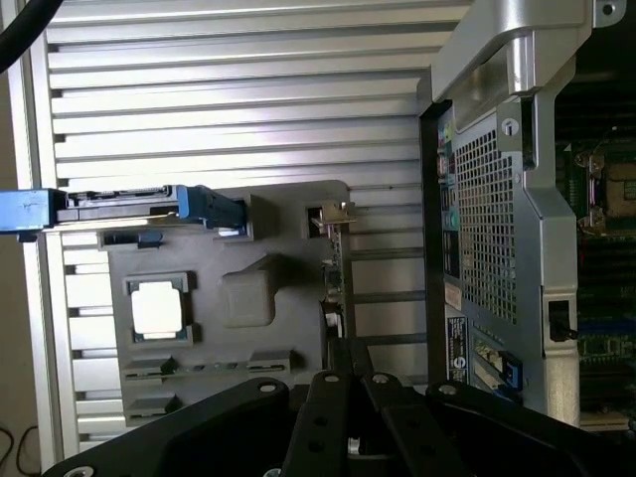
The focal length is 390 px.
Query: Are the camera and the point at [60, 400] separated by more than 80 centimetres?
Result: no
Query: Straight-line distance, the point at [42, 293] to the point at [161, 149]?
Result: 17.3 centimetres
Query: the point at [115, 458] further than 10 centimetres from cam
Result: no
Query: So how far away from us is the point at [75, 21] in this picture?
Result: 34.6 centimetres
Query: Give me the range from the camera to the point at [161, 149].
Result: 35.2 centimetres
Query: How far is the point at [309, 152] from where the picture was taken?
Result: 35.2 centimetres
